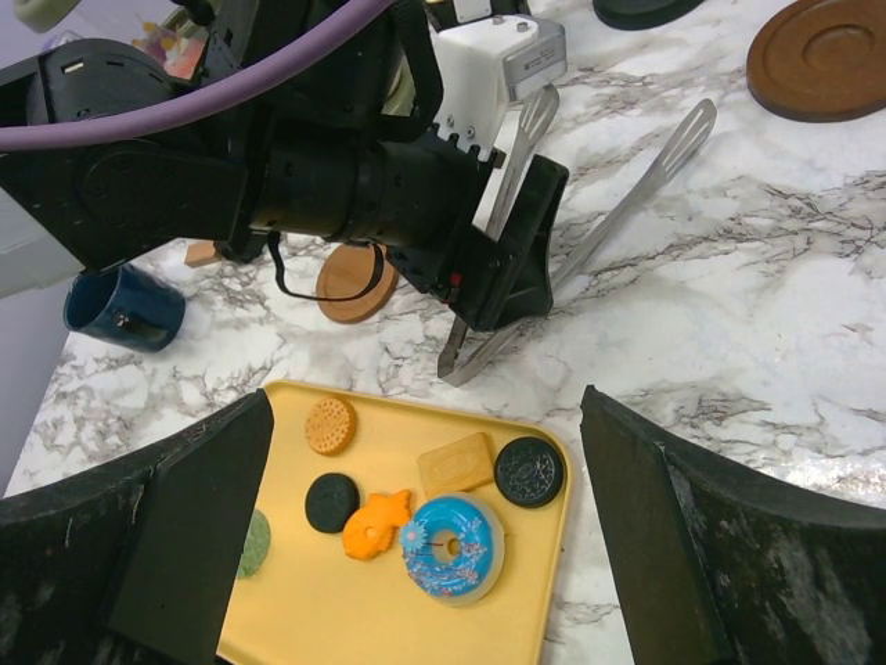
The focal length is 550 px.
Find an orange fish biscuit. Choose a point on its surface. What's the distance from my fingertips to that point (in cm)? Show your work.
Where the fingertips would meet: at (424, 407), depth ≈ 14.9 cm
Orange fish biscuit: at (370, 529), depth ≈ 39.4 cm
Forward = object depth - fingertip depth = 39.4 - 14.9 = 24.5 cm
Right of the fingertips ≈ -4.9 cm
Down from the fingertips ≈ 12.1 cm
Distance = √(forward² + right² + down²) = √(24.5² + (-4.9)² + 12.1²) = 27.8 cm
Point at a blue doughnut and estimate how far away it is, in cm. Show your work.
Pixel: (460, 516)
Opposite edges: (418, 511), (490, 583)
Apparent size = √((490 - 418)² + (583 - 511)²) = 102 px
True size ≈ 6.4 cm
Distance = focal length · true size / apparent size = 550 · 6.4 / 102 = 34.5 cm
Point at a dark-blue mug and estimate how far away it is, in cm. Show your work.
Pixel: (125, 308)
Opposite edges: (114, 342), (137, 269)
Apparent size = √((137 - 114)² + (342 - 269)²) = 77 px
True size ≈ 8.0 cm
Distance = focal length · true size / apparent size = 550 · 8.0 / 77 = 57.1 cm
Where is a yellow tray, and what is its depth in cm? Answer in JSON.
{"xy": [314, 608], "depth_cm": 40.7}
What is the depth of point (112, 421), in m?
0.610
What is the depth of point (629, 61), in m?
0.458
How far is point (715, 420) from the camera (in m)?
0.330
